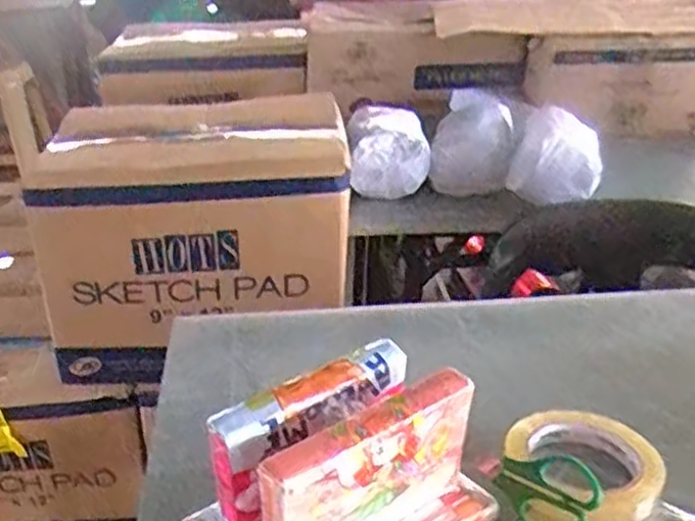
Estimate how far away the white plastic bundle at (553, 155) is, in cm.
121.5
